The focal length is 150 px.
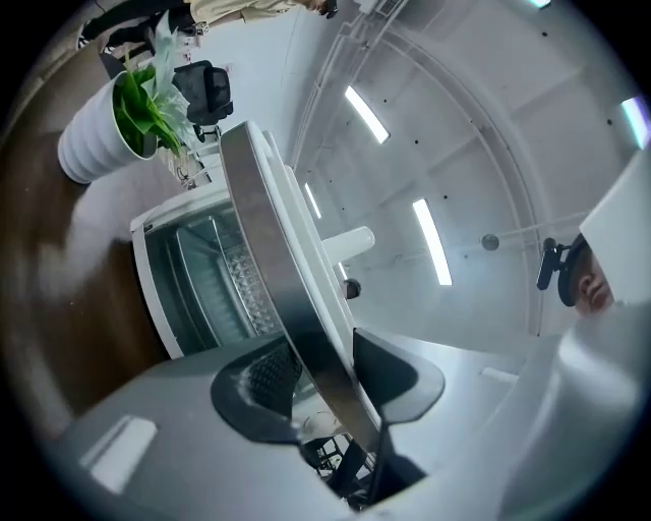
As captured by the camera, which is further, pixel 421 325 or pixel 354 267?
pixel 354 267

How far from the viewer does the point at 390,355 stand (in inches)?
2.44

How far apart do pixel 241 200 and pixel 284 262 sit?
40 millimetres

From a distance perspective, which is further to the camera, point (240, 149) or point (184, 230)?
point (184, 230)

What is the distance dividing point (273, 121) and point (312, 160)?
159.1cm

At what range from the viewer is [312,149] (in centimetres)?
370.0

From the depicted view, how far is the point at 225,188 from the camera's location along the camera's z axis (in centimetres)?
17.0

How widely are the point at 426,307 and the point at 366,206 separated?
289.8cm

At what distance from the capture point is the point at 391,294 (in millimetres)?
4143

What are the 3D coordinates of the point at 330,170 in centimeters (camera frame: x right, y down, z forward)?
(8.1, -267.7, 440.4)

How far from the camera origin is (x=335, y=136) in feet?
11.738

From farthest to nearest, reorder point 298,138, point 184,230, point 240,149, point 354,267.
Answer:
point 354,267 > point 298,138 > point 184,230 > point 240,149

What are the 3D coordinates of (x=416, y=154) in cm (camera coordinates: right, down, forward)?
(152.6, -175.8, 213.0)

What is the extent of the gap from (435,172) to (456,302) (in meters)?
2.429

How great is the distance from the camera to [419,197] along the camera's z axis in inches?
96.82

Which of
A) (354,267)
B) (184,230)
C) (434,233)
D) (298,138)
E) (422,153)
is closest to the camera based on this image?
(184,230)

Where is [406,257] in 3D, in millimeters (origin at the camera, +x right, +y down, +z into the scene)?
(1795, 33, 3271)

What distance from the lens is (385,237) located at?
363.3 cm

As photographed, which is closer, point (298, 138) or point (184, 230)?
point (184, 230)

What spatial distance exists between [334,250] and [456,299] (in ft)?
10.981

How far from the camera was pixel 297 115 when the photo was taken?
2.827m

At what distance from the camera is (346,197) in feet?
14.142

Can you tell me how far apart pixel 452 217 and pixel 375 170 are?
1.861 meters
